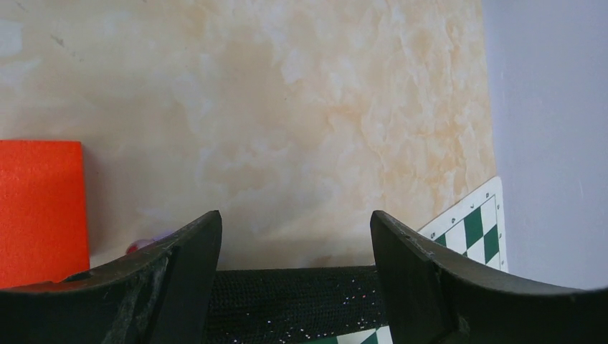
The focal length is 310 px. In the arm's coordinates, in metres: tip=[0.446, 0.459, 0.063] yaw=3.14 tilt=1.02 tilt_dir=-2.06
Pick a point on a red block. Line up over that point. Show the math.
Red block: pixel (43, 201)
Where the gripper would land: (257, 208)
Error right in the image ≈ -0.094 m
Error up in the image ≈ 0.012 m
Image right, in the arm's axes = (cos(yaw), sin(yaw)) = (cos(3.14), sin(3.14)) = (-1.000, 0.002)
Image up, in the arm's axes = (-sin(yaw), cos(yaw)) = (-0.002, -1.000)
Move = error right · image right + error up · image up = -0.094 · (-1.000, 0.002) + 0.012 · (-0.002, -1.000) = (0.094, -0.012) m
New position = tip + move = (0.446, 0.459) + (0.094, -0.012) = (0.540, 0.447) m
Distance to move = √(0.094² + (-0.012)²) = 0.095 m
Lined up to begin with (within 0.02 m)? 0.095 ≥ 0.02, so no
